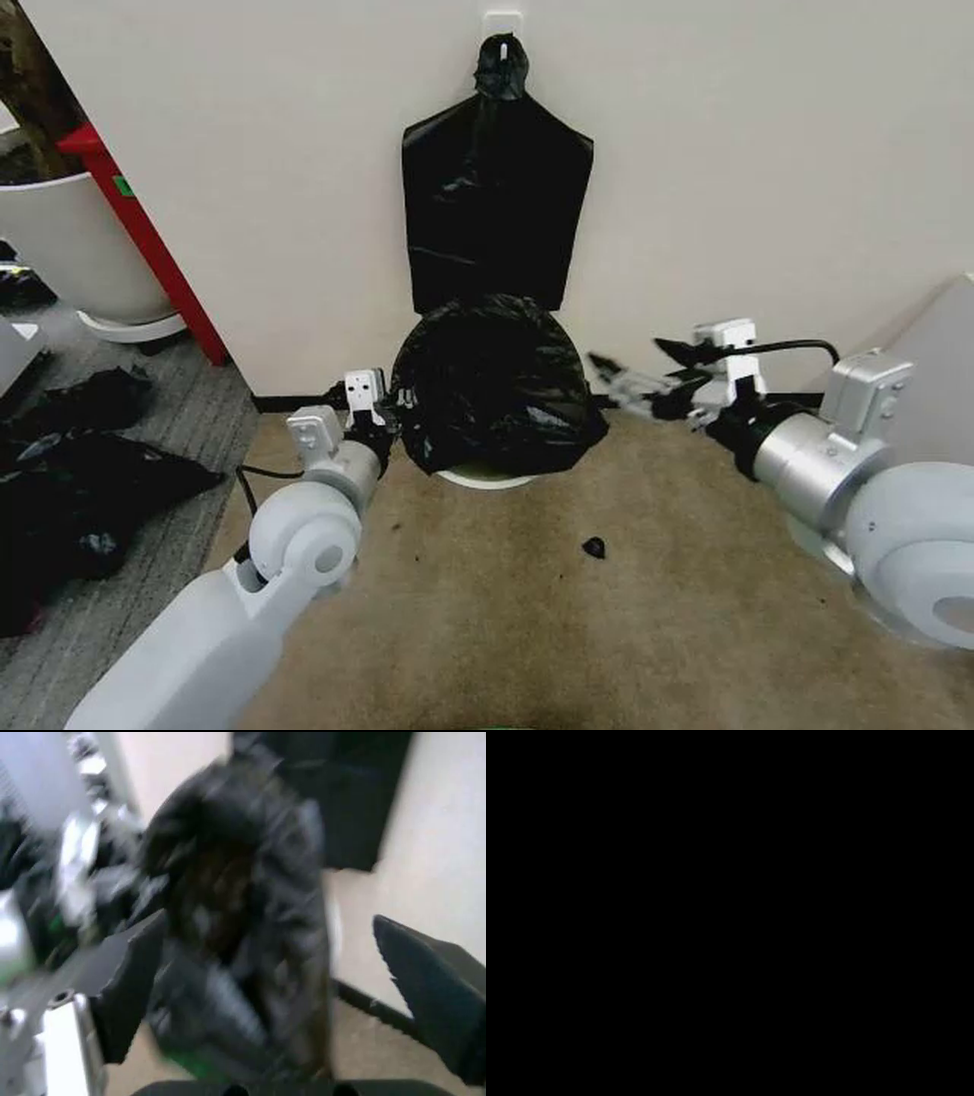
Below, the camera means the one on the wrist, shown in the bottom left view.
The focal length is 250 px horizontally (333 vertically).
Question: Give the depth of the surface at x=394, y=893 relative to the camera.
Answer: 0.471 metres.

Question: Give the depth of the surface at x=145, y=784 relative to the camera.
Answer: 0.729 metres.

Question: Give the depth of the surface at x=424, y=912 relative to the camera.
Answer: 0.457 metres.

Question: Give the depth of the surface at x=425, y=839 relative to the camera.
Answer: 0.398 metres.

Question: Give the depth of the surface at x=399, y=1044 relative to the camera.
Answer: 0.619 metres.

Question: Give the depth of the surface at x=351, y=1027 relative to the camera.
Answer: 0.659 metres.

